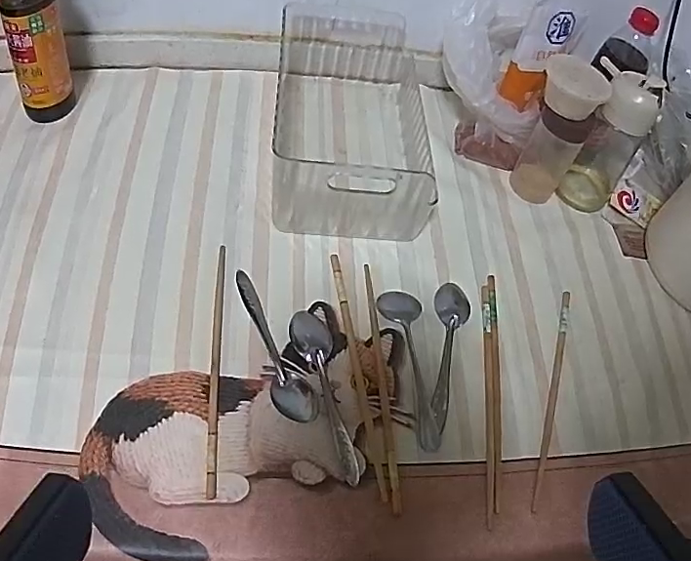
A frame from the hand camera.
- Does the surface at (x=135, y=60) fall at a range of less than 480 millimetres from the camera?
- No
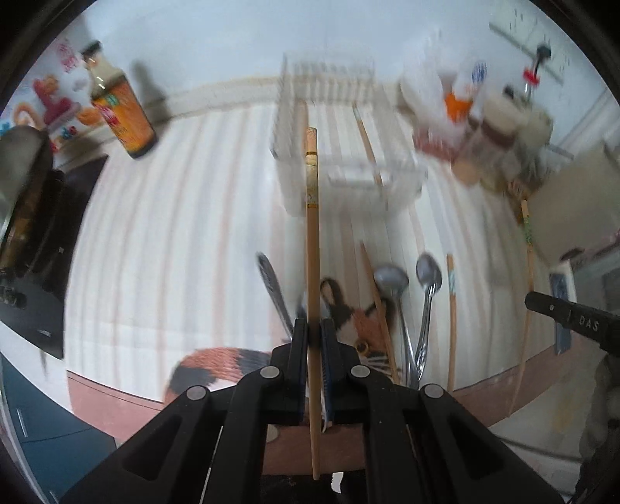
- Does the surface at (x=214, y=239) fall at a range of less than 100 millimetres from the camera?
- No
